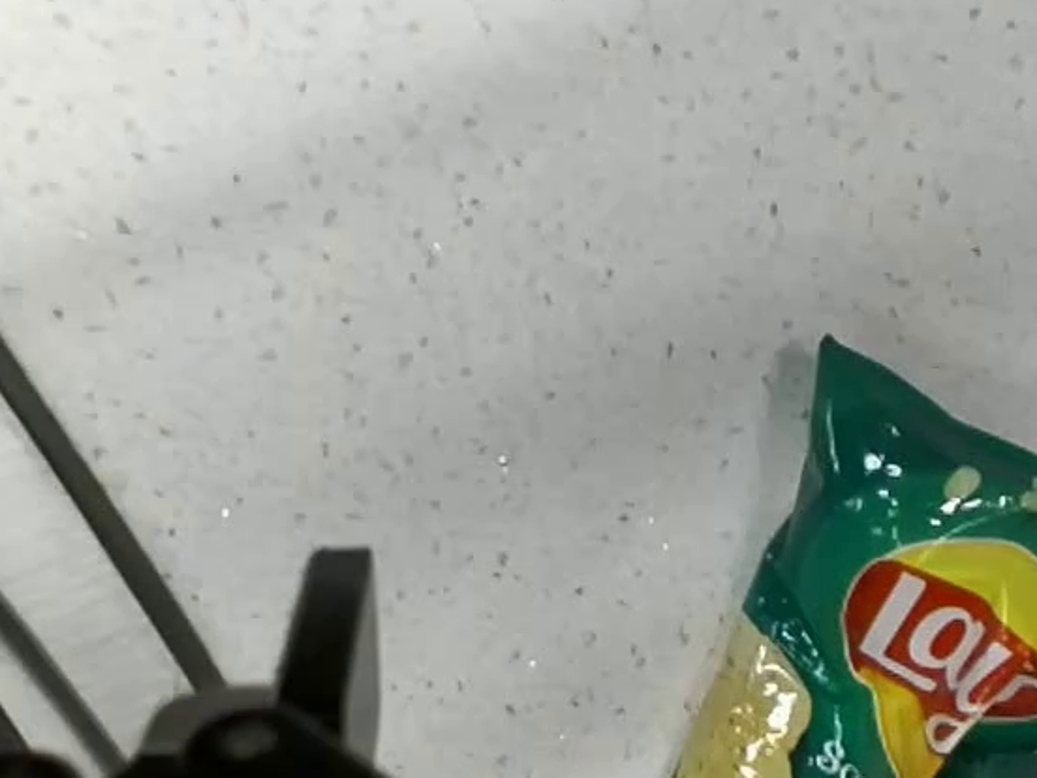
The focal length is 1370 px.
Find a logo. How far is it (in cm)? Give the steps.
Pixel: (962, 624)
Opposite edges: (894, 554), (1000, 718)
Span in the image = sqrt((1000 - 894)**2 + (718 - 554)**2) = 195 px
Real span ~ 3.9 cm
Distance from the camera = focal length * real span / span in the image = 1370 * 3.9 / 195 = 27.4 cm
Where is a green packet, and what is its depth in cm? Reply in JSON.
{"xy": [902, 684], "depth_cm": 30.2}
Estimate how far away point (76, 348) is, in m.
0.304
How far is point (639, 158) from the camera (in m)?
0.310
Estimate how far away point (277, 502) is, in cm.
32.2
